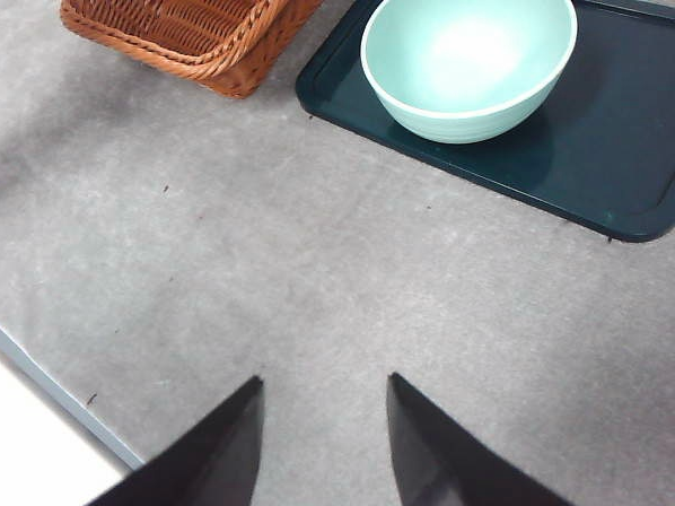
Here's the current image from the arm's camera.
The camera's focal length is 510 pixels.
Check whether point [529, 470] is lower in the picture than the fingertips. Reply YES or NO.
YES

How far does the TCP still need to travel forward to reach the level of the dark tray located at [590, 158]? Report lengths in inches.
8.0

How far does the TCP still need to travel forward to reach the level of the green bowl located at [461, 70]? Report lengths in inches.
10.7

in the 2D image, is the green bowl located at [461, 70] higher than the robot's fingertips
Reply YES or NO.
YES

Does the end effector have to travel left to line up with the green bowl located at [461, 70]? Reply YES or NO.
NO

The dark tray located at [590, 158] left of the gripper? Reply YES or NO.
NO

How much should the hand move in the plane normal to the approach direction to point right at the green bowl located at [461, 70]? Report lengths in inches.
3.7 right, 2.9 up

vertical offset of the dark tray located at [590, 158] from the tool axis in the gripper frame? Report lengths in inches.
0.9 up

